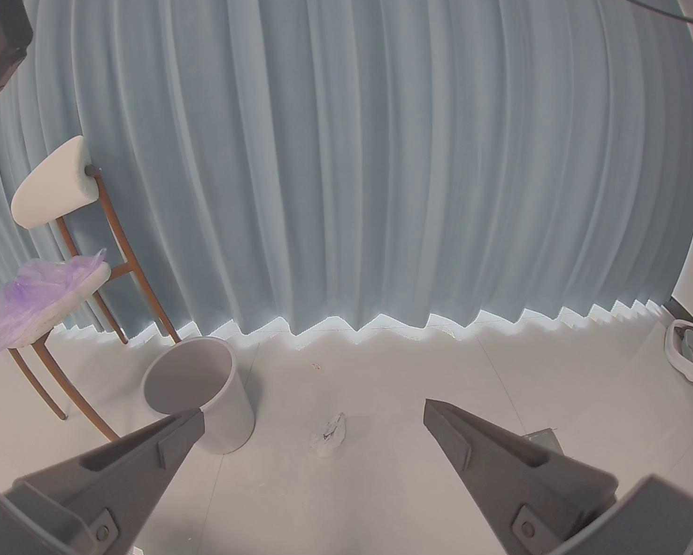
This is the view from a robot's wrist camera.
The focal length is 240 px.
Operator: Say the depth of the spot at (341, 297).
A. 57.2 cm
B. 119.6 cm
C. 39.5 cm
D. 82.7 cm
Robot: D.
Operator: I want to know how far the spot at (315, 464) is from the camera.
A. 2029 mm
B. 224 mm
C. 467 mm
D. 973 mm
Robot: C.
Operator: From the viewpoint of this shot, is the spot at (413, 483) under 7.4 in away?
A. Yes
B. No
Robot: B.
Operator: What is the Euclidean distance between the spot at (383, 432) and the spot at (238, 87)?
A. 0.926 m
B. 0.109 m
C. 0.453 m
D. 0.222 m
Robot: A.
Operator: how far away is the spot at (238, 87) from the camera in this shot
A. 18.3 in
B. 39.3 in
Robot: A.
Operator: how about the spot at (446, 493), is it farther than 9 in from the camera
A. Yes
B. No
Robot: A.
